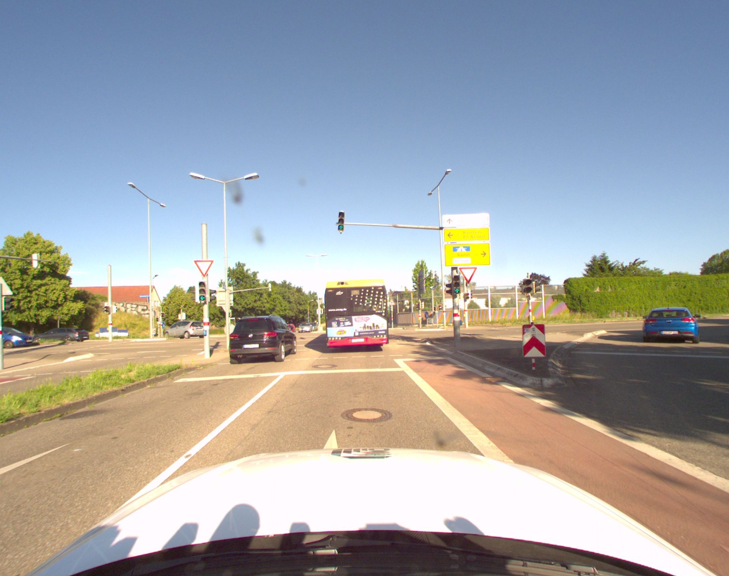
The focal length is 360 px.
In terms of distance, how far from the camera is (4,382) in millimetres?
10562

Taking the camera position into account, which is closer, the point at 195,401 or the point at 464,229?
the point at 195,401

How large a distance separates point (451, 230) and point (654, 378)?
945 cm

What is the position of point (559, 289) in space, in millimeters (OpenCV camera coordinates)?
(27402, 247, 51411)

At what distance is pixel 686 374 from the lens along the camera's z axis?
8.24 metres

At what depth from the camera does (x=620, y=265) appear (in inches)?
2432

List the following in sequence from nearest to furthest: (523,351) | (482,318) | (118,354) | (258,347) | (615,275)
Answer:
(523,351) → (258,347) → (118,354) → (482,318) → (615,275)

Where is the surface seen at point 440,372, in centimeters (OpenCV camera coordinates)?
(194, 218, 920)

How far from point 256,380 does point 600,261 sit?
2706 inches

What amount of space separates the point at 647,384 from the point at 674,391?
0.59m

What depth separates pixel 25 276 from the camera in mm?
42217

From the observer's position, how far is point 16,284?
38.2m

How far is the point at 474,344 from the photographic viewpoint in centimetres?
1616

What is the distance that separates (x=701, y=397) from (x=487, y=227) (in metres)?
10.7

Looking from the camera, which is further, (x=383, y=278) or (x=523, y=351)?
(x=383, y=278)

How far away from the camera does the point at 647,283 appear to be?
171ft

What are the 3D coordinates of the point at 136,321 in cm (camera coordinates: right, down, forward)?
(-3327, 491, 5103)

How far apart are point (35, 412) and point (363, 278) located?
10.5 m

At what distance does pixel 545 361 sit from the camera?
32.8 feet

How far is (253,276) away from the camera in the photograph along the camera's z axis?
6967 centimetres

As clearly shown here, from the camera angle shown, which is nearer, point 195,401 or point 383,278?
point 195,401

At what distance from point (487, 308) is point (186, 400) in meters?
47.6

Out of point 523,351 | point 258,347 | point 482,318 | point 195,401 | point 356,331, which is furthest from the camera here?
point 482,318
